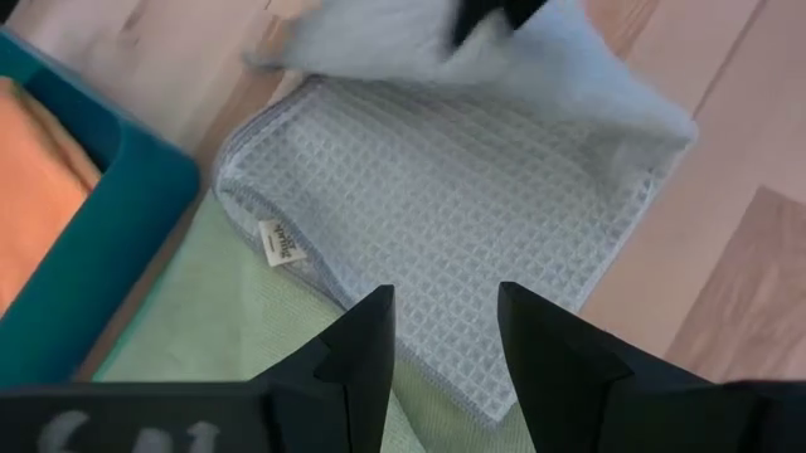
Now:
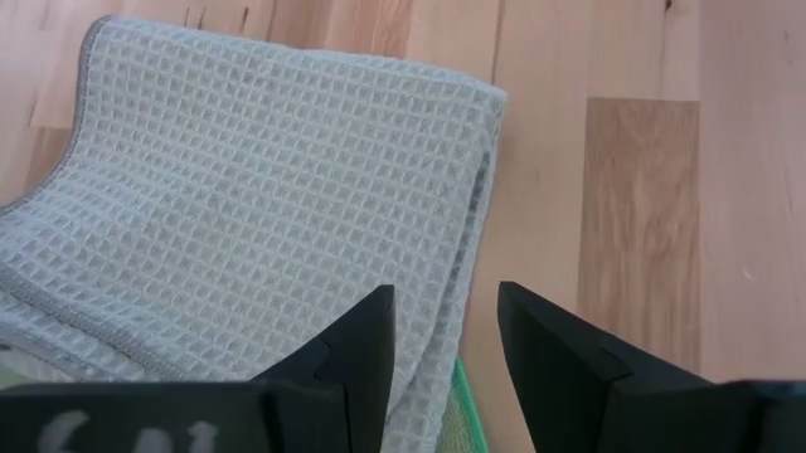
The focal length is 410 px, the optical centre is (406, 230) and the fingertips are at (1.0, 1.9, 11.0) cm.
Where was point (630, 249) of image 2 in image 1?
[735, 326]
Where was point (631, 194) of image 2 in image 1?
[758, 283]
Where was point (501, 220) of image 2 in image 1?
[631, 261]
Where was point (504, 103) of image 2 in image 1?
[690, 146]
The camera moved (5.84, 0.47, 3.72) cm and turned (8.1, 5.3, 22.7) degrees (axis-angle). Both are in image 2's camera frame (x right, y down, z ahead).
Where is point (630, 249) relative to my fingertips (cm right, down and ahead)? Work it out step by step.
In image 1: (735, 326)
Lens distortion: small
Without the rotation = (735, 326) rotated by (-8.1, -5.3, -22.7) degrees = (705, 256)
Disparity in x = 705 − 630 = 75 px
Pixels from centre = 705 − 406 = 299 px
Depth = (focal length × move right − pixels from centre × move ahead) ÷ disparity = (410 × 5.84 − 299 × 3.72) ÷ 75 = (2394.4 − 1112.28) ÷ 75 = 1282.12 ÷ 75 = 17.1 cm
Right of the camera = (x − centre x) × depth ÷ focal length = (630 − 406) × 17.1 ÷ 410 = 9.3 cm
Down from the camera = (y − centre y) × depth ÷ focal length = (249 − 230) × 17.1 ÷ 410 = 0.8 cm
Offset = (right, down, depth) − fingertips = (9.3, 0.8, 17.1) − (1.0, 1.9, 11.0) = (8.3, -1.1, 6.1) cm
Between the fingers? no
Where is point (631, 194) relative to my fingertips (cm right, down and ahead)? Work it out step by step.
In image 1: (758, 283)
Lens distortion: small
Without the rotation = (758, 283) rotated by (-8.1, -5.3, -22.7) degrees = (703, 210)
Disparity in x = 703 − 631 = 72 px
Pixels from centre = 703 − 406 = 297 px
Depth = (focal length × move right − pixels from centre × move ahead) ÷ disparity = (410 × 5.84 − 297 × 3.72) ÷ 72 = (2394.4 − 1104.84) ÷ 72 = 1289.56 ÷ 72 = 17.9 cm
Right of the camera = (x − centre x) × depth ÷ focal length = (631 − 406) × 17.9 ÷ 410 = 9.8 cm
Down from the camera = (y − centre y) × depth ÷ focal length = (194 − 230) × 17.9 ÷ 410 = -1.6 cm
Offset = (right, down, depth) − fingertips = (9.8, -1.6, 17.9) − (1.0, 1.9, 11.0) = (8.8, -3.5, 6.9) cm
Between the fingers? no
